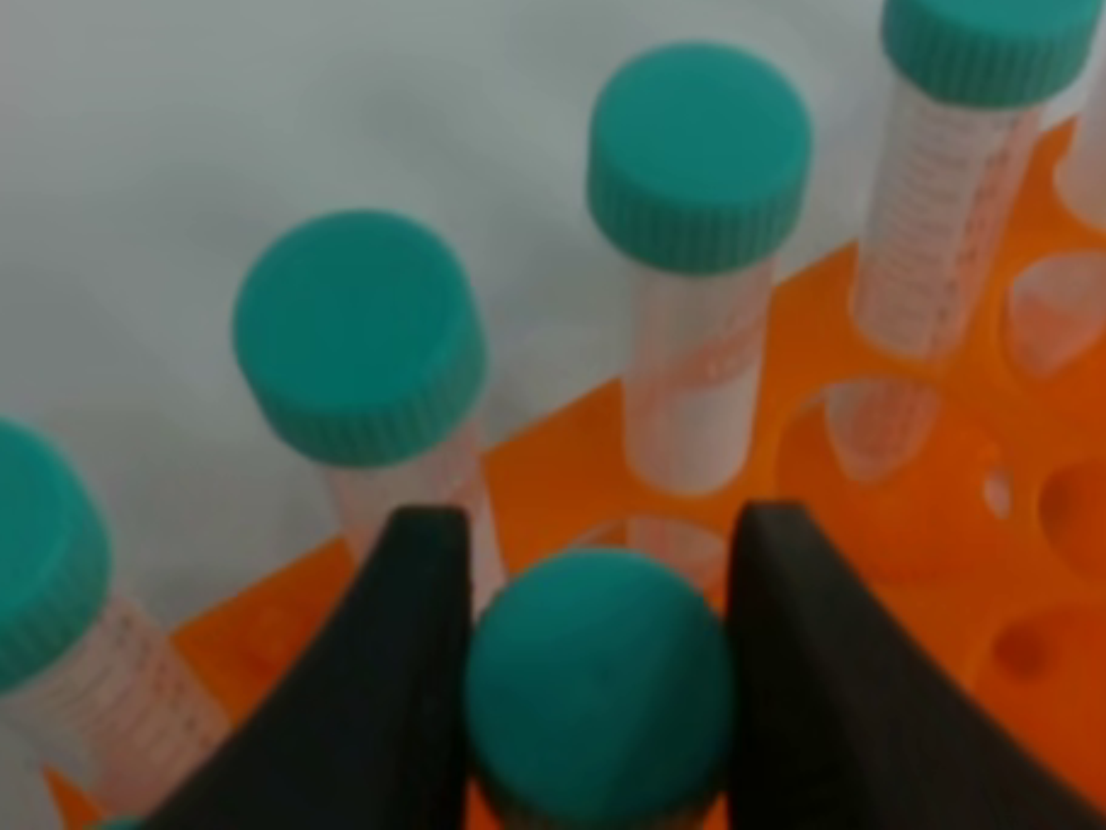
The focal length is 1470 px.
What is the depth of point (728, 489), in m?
0.18
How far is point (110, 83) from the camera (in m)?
0.29
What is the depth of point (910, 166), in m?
0.16
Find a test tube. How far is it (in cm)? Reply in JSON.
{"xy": [597, 700], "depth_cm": 10.4}
